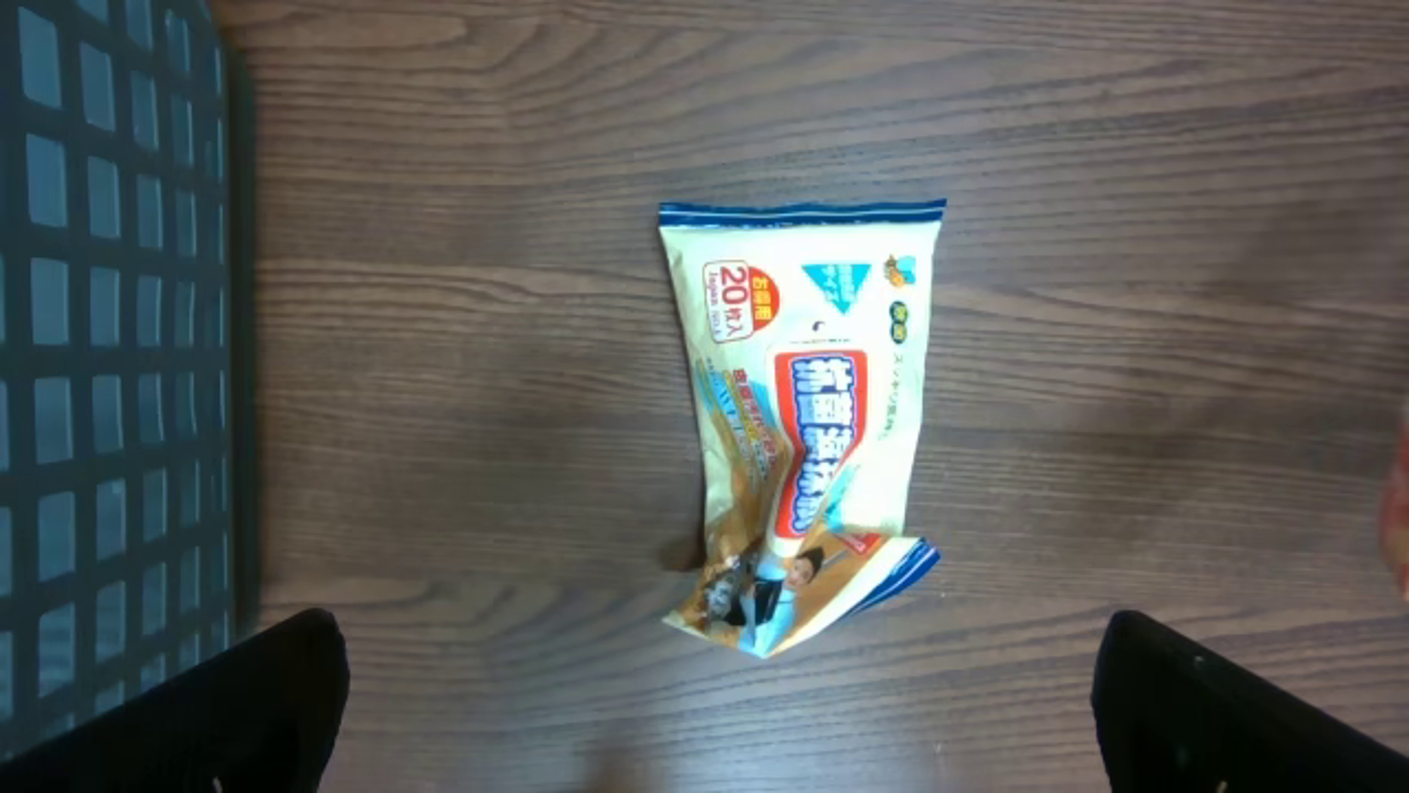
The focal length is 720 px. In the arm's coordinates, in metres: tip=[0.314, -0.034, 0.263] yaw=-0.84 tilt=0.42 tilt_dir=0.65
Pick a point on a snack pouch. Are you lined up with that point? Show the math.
Snack pouch: pixel (800, 278)
Spot straight below the gripper: (684, 444)
Offset right in the image: about 0.052 m
Offset up in the image: about 0.080 m
Image right, in the arm's axes = (cos(yaw), sin(yaw)) = (cos(-0.84), sin(-0.84)) = (0.667, -0.745)
Image up, in the arm's axes = (-sin(yaw), cos(yaw)) = (0.745, 0.667)
Move = offset right * image right + offset up * image up = 0.052 * (0.667, -0.745) + 0.080 * (0.745, 0.667) = (0.094, 0.015) m
Goal = tip + move = (0.314, -0.034) + (0.094, 0.015) = (0.408, -0.019) m
Length of the move = sqrt(0.094^2 + 0.015^2) = 0.095 m
Lined up (within 0.02 m)? 0.095 >= 0.02, so no
